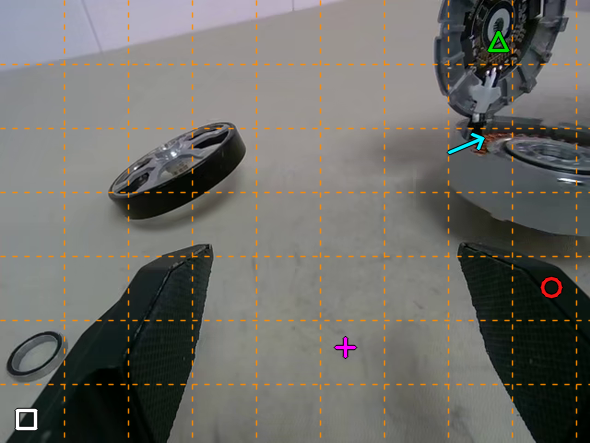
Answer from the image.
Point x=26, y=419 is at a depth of 2.1 inches.
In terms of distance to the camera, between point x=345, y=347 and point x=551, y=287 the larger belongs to point x=345, y=347.
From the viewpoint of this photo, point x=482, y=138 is 6.8 inches away.
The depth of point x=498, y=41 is 6.6 inches.
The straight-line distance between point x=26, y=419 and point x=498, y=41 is 8.2 inches.
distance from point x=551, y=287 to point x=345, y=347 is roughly 3.0 inches
